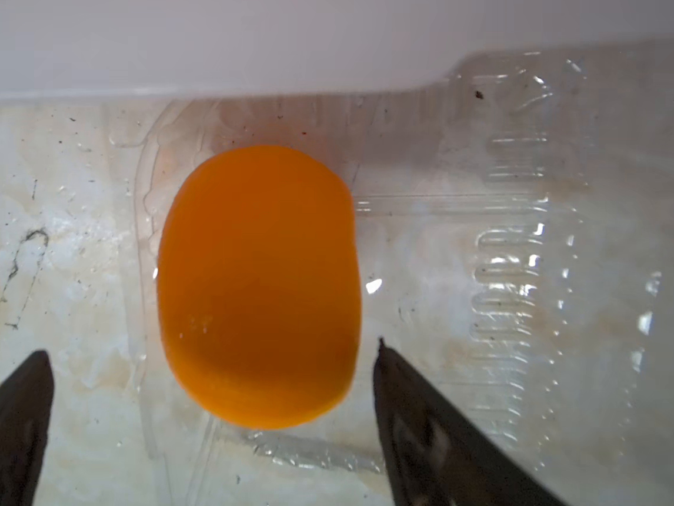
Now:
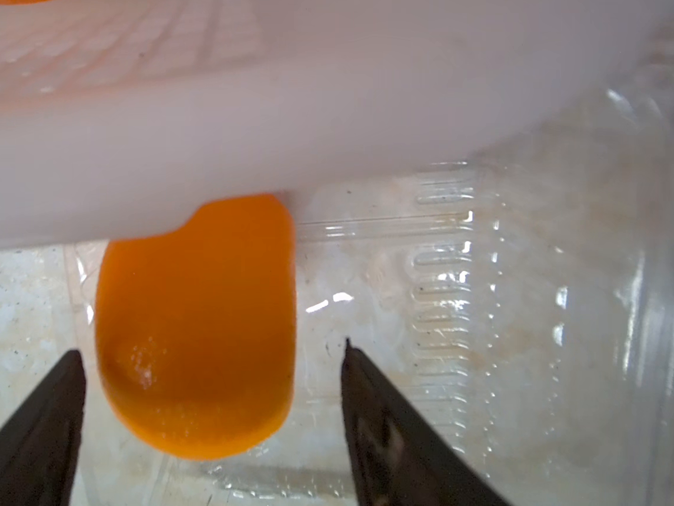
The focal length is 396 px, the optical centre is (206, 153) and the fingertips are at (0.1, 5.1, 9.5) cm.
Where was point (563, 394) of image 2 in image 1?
[644, 386]
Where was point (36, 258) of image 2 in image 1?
[109, 189]
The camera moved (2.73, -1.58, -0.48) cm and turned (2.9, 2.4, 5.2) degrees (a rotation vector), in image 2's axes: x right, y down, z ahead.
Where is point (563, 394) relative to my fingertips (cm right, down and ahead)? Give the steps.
Same point in image 1: (644, 386)
Lens distortion: small
With the camera's turn undone = (644, 386) rotated by (-2.9, -2.4, -5.2) degrees = (640, 363)
Parallax in x = 640 − 563 = 77 px
Pixels from centre = 640 − 206 = 434 px
Depth = (focal length × move right − pixels from centre × move ahead) / parallax = (396 × 2.73 − 434 × (-0.48)) / 77 = (1081.08 − (-208.32)) / 77 = 1289.4 / 77 = 16.7 cm
Right of the camera ≈ 15.1 cm
Down from the camera ≈ 9.5 cm
From the fingertips = (right, down, depth) − fingertips = (15.1, 9.5, 16.7) − (0.1, 5.1, 9.5) = (15.0, 4.4, 7.2) cm
Would the fingertips close on that exact spot? no
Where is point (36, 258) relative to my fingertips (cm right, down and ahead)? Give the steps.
Same point in image 1: (109, 189)
Lens distortion: small
With the camera's turn undone = (109, 189) rotated by (-2.9, -2.4, -5.2) degrees = (95, 219)
Parallax in x = 95 − 36 = 59 px
Pixels from centre = 95 − 206 = -111 px
Depth = (focal length × move right − pixels from centre × move ahead) / parallax = (396 × 2.73 − (-111) × (-0.48)) / 59 = (1081.08 − 53.28) / 59 = 1027.8 / 59 = 17.4 cm
Right of the camera ≈ -7.5 cm
Down from the camera ≈ 4.3 cm
From the fingertips = (right, down, depth) − fingertips = (-7.5, 4.3, 17.4) − (0.1, 5.1, 9.5) = (-7.6, -0.8, 7.9) cm
Would the fingertips close on that exact spot? no
